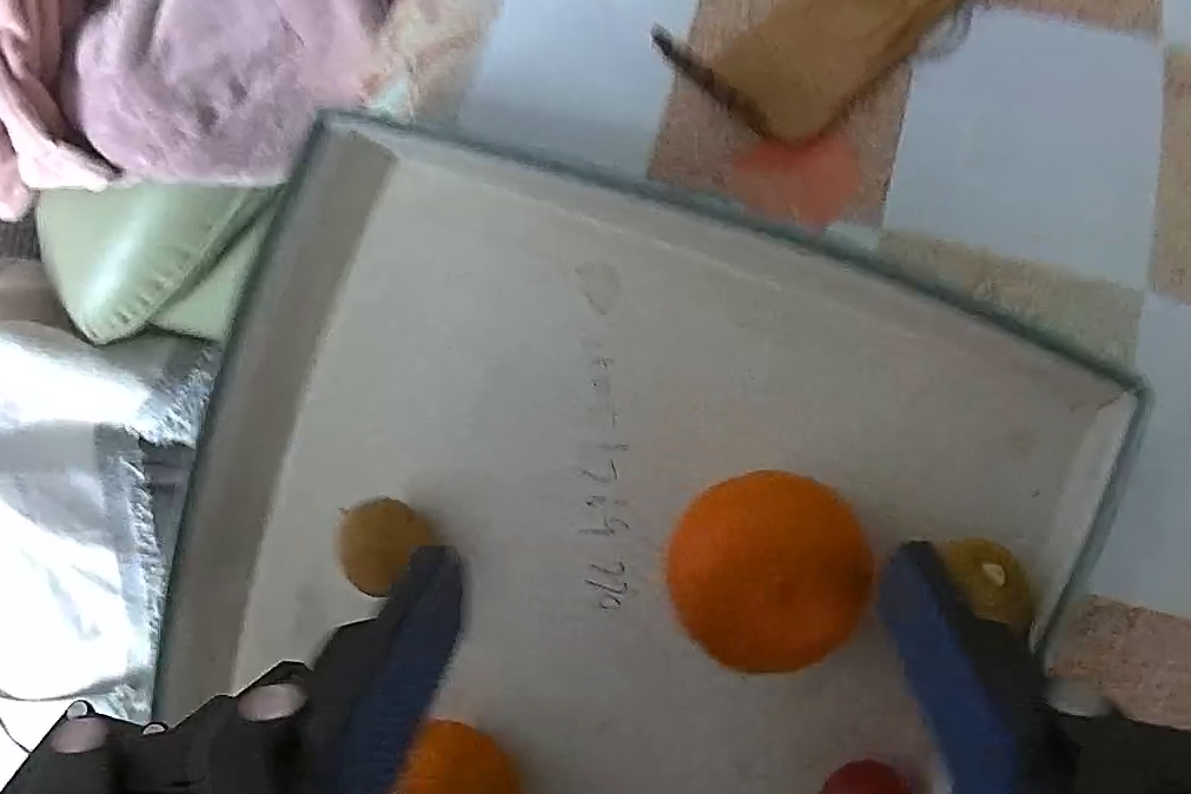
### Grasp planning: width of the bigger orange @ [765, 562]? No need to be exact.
37 millimeters

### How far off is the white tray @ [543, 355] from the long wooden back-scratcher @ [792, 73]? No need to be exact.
93 millimeters

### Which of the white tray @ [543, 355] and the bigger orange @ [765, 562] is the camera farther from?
The white tray

